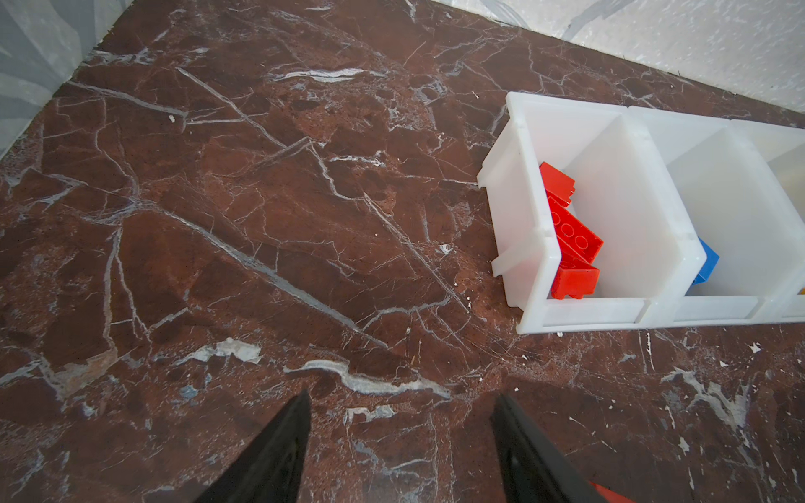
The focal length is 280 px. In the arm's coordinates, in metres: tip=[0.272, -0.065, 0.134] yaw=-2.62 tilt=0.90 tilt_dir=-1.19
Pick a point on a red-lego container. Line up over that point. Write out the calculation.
Red-lego container: pixel (523, 226)
Where the gripper would land: (366, 399)
Error right in the image ≈ 0.111 m
Error up in the image ≈ 0.113 m
Image right, in the arm's axes = (cos(yaw), sin(yaw)) = (cos(-2.62), sin(-2.62)) = (-0.867, -0.498)
Image up, in the arm's axes = (-sin(yaw), cos(yaw)) = (0.498, -0.867)
Move = error right × image right + error up × image up = 0.111 × (-0.867, -0.498) + 0.113 × (0.498, -0.867) = (-0.040, -0.153) m
New position = tip + move = (0.272, -0.065) + (-0.040, -0.153) = (0.232, -0.218) m
Length of the move = √((-0.040)² + (-0.153)²) = 0.158 m
Lined up already (within 0.02 m)? 0.158 ≥ 0.02, so no
